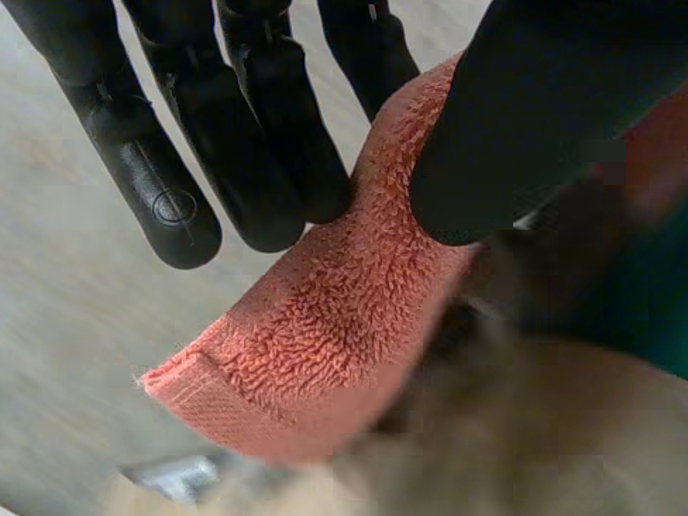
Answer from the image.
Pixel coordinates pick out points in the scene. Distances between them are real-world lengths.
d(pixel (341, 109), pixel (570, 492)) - 49.1 centimeters
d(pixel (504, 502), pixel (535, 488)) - 1.3 centimeters
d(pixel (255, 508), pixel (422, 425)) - 8.2 centimeters
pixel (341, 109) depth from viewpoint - 60.9 centimeters
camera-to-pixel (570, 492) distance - 19.2 centimeters
